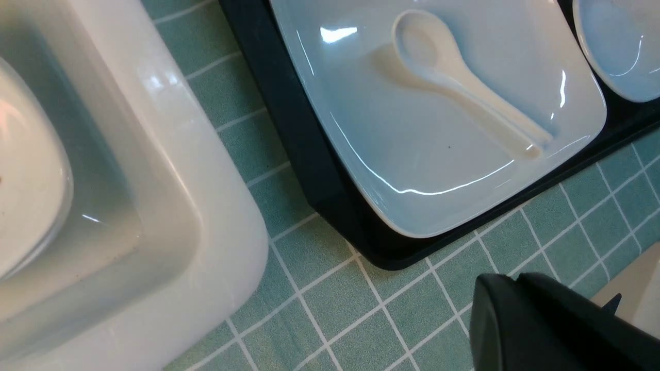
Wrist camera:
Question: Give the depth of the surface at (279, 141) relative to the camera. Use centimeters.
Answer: Around 31.7 cm

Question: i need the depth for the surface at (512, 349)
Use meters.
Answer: Around 0.087 m

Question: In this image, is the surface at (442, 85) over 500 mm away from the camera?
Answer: No

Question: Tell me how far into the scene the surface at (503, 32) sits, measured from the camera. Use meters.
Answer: Around 0.389 m

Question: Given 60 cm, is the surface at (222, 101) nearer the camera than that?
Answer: Yes

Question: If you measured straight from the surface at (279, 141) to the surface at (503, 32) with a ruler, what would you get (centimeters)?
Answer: Around 21.6 cm

